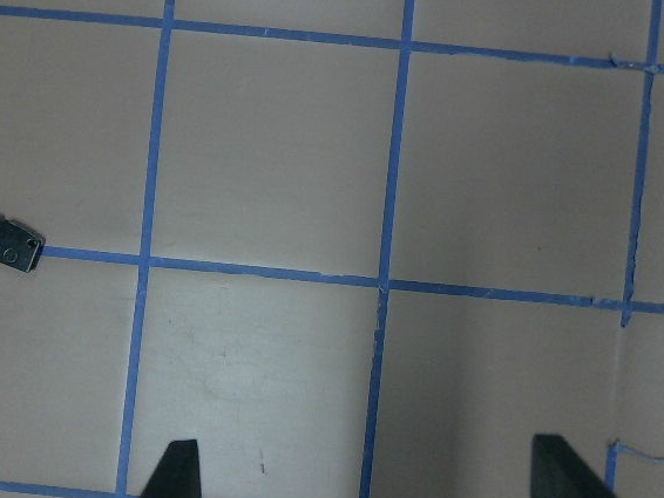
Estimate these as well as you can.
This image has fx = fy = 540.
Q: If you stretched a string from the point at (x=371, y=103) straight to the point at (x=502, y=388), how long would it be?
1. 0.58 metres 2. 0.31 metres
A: 2
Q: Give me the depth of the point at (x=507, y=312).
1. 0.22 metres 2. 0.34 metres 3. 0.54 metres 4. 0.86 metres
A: 3
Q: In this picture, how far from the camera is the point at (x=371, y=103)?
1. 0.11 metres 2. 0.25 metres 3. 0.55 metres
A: 3
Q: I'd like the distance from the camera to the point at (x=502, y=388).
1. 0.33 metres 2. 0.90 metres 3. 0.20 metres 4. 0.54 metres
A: 4
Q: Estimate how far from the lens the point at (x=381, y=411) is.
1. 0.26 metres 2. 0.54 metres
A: 2
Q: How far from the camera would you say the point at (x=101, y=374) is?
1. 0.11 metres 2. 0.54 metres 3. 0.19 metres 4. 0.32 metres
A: 2
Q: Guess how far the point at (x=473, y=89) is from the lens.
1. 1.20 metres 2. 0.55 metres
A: 2
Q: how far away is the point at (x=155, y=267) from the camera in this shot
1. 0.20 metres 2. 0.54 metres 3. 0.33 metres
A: 2
